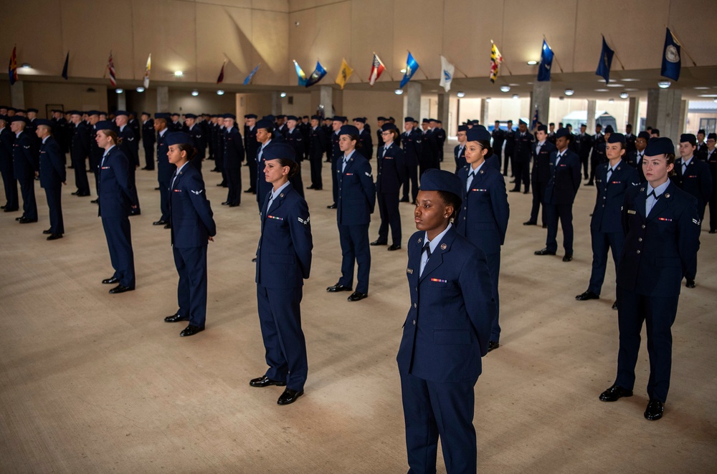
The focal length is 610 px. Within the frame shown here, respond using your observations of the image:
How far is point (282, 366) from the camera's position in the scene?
4.62 metres

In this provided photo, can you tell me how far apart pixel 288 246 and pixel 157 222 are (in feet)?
24.1

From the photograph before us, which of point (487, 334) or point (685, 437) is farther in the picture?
point (685, 437)

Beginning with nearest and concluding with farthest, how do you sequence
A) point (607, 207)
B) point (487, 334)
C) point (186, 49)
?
point (487, 334)
point (607, 207)
point (186, 49)

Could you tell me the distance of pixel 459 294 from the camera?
2.88m

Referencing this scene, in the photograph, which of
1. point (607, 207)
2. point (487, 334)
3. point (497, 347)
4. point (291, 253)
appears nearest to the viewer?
point (487, 334)

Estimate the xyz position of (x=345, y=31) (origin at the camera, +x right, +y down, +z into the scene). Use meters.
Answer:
(-0.60, -9.40, 27.94)

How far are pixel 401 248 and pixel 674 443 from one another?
5.91m

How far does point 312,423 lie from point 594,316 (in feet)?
11.9

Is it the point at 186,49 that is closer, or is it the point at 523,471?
the point at 523,471

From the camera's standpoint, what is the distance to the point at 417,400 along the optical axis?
9.95ft

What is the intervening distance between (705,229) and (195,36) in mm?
24295

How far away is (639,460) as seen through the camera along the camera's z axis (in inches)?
144

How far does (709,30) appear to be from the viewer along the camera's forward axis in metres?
16.8

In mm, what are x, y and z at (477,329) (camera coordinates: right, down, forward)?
(563, 434, 2889)

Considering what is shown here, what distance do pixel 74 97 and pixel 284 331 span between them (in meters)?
33.0

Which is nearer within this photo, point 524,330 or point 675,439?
point 675,439

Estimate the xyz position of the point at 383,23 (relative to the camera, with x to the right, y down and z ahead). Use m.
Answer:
(1.05, -9.10, 26.06)

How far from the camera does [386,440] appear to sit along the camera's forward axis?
3855 mm

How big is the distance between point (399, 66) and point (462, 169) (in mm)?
20601

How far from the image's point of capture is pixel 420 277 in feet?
9.66

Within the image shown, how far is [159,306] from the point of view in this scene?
6523 mm

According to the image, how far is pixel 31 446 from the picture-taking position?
3.75m
